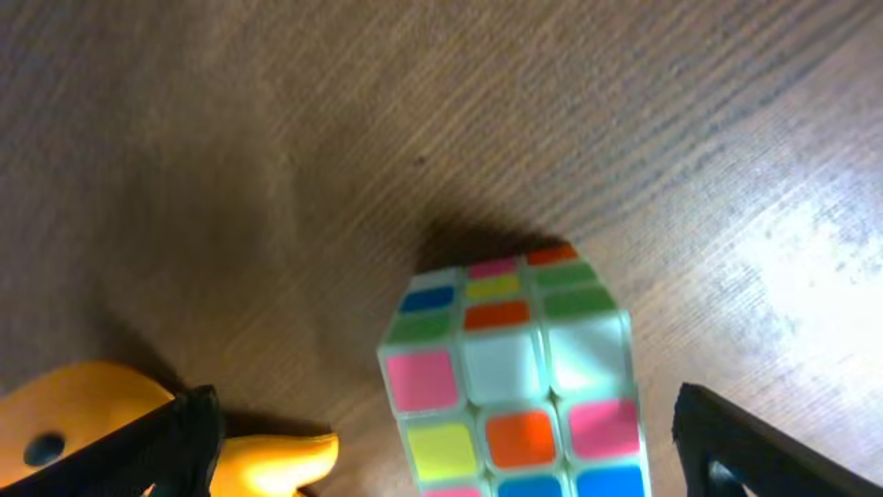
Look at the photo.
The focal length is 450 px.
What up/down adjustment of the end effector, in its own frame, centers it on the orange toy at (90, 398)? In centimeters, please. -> Go 2.6cm down.
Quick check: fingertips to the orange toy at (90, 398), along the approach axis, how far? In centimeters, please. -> Looks like 3.0cm.
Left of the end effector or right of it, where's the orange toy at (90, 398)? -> Left, judging by the image.
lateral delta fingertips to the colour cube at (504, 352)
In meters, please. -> Just about 0.015m to the right.
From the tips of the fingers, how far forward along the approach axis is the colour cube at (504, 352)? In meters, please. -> Approximately 0.009m.
